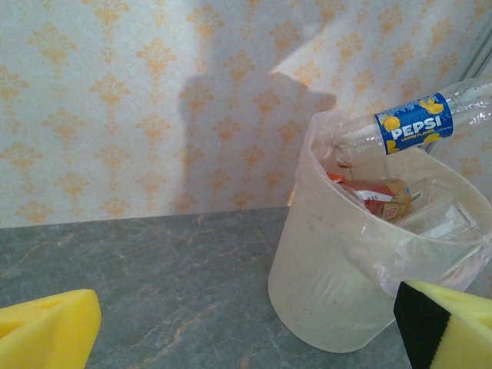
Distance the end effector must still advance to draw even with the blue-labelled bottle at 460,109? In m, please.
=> Around 0.278 meters.
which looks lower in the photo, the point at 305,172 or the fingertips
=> The fingertips.
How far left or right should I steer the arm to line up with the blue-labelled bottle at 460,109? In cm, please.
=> Right 24.2 centimeters.
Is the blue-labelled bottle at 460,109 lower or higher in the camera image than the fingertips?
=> Higher.
